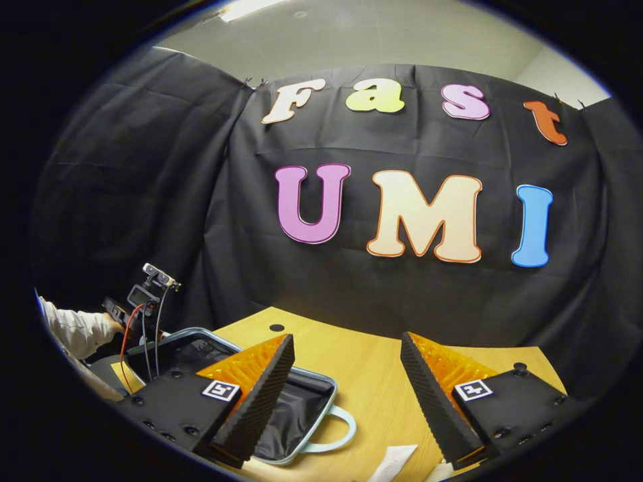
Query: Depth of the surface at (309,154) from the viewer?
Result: It's 79.1 centimeters away.
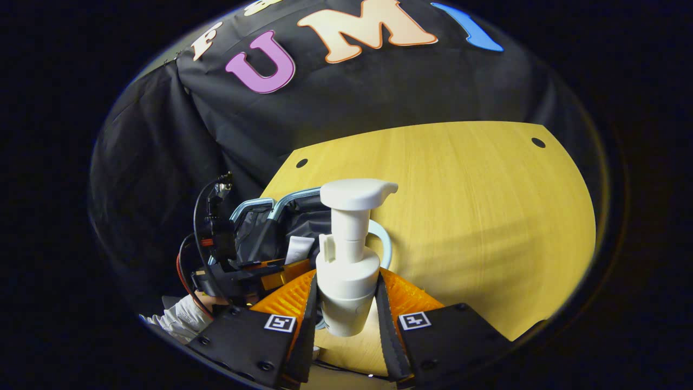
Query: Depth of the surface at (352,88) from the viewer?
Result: It's 48.2 centimeters away.
